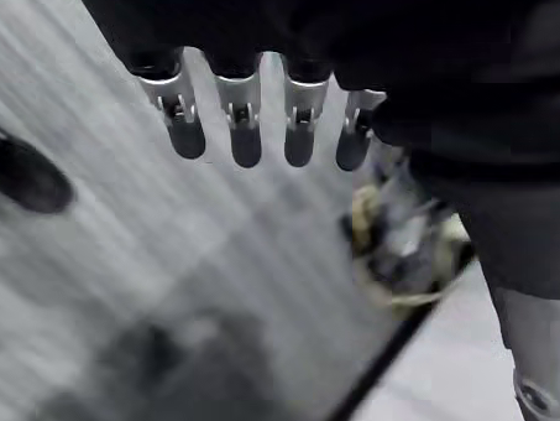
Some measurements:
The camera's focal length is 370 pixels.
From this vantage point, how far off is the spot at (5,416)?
49.2 centimetres

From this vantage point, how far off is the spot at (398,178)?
76.5 centimetres

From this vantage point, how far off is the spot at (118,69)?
57.0 centimetres

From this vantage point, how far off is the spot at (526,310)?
9.3 centimetres

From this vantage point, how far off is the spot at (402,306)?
83.6 centimetres

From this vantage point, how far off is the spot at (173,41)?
8.3 centimetres

